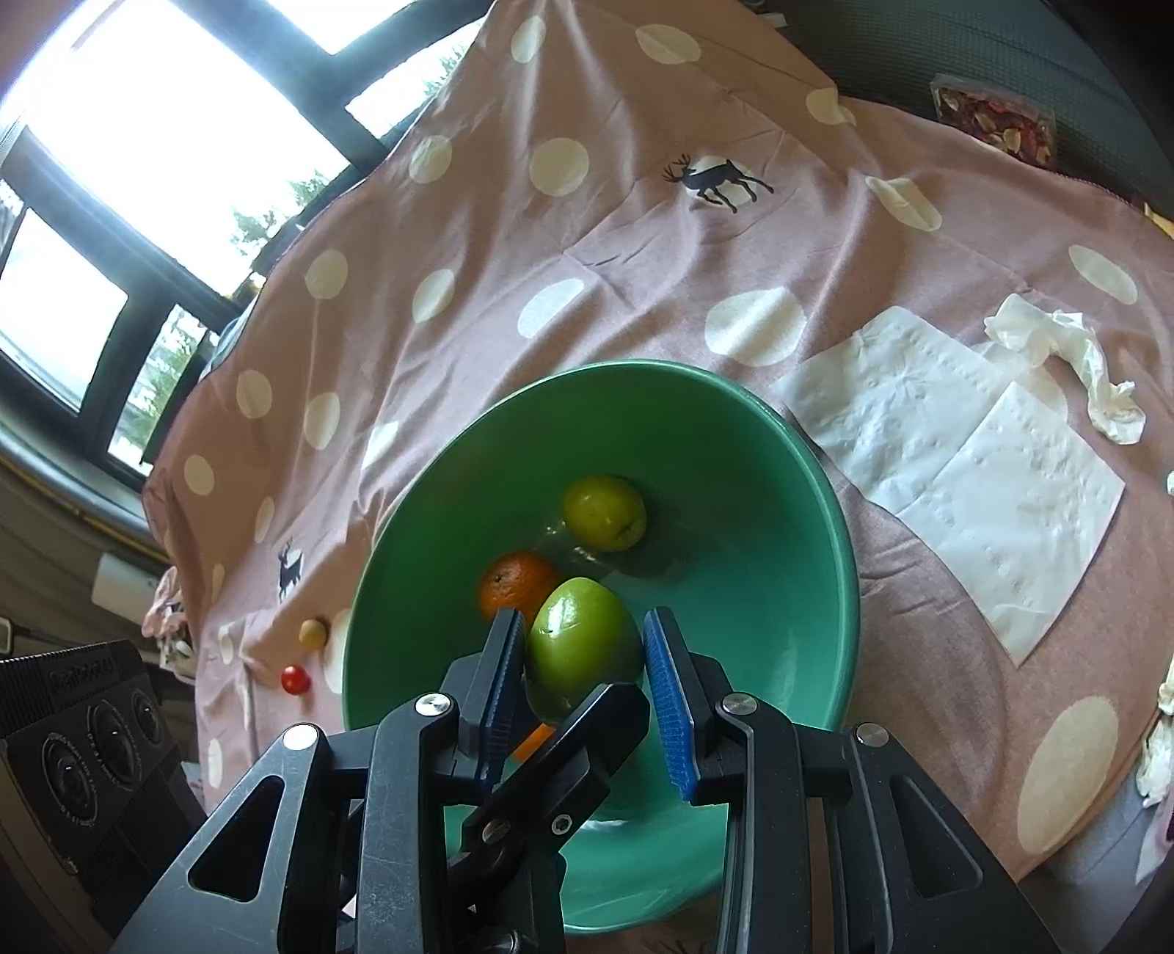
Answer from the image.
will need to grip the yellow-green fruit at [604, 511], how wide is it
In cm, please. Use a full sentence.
The span of the yellow-green fruit at [604, 511] from edge to edge is 4 cm.
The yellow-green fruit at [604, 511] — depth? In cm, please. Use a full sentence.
From the viewpoint of this photo, the yellow-green fruit at [604, 511] is 20 cm away.
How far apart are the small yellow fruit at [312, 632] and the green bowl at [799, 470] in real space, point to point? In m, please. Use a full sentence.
The small yellow fruit at [312, 632] and the green bowl at [799, 470] sit about 0.38 m from each other.
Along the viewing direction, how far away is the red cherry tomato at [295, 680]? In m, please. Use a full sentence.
The red cherry tomato at [295, 680] has a depth from the camera of 0.31 m.
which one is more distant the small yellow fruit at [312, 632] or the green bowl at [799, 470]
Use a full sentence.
Between the small yellow fruit at [312, 632] and the green bowl at [799, 470], the object deeper in the scene is the small yellow fruit.
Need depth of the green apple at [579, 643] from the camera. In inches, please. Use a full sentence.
The estimated depth of the green apple at [579, 643] from the camera is 4 in.
